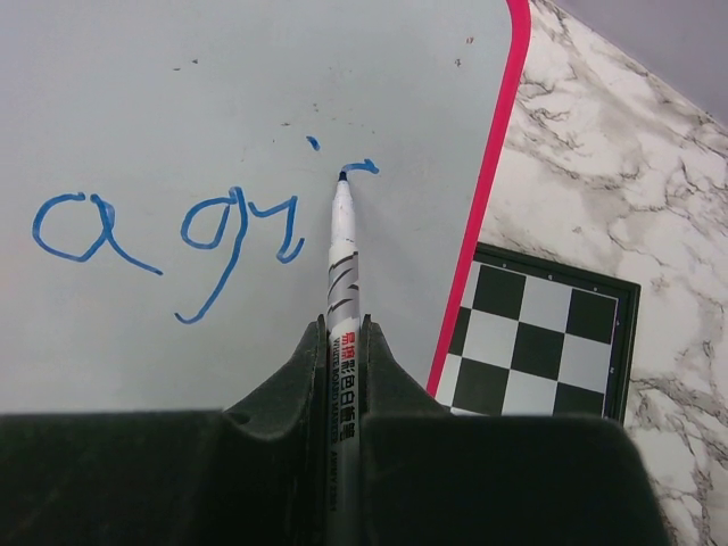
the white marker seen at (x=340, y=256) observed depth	6 in.
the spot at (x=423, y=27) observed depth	5 in.
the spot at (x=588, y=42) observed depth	16 in.
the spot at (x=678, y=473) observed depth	13 in.
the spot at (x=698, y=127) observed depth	15 in.
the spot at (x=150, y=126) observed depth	6 in.
